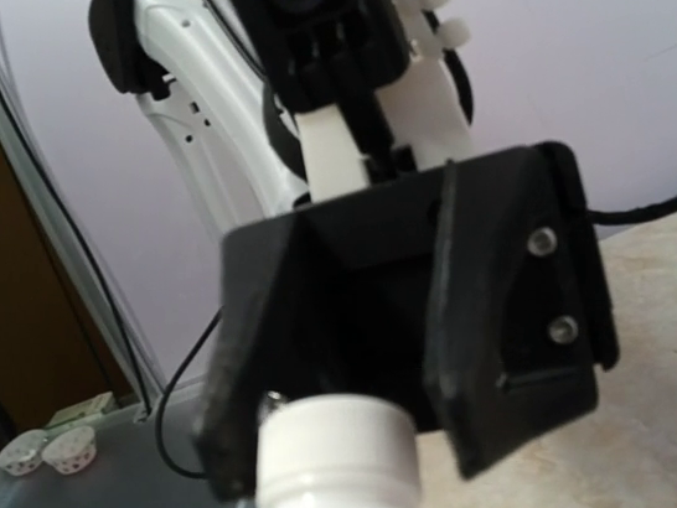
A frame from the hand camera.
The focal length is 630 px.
[request] So how far away from us is pixel 268,140 in this picture (millimeters)? No need to be exact. Reply in plain English.
[reply] The camera is 313 mm from pixel 268,140.
[request] For this image, determine the depth of the bottle at 337,473. [millimeters] No need to be exact. Reply in plain English.
[reply] It's about 83 mm away.
[request] Taking depth into account, what's the distance between pixel 342,238 and the bottle at 337,473 (millimeters)? No need to be exact. Reply in plain English.
[reply] Roughly 85 mm.
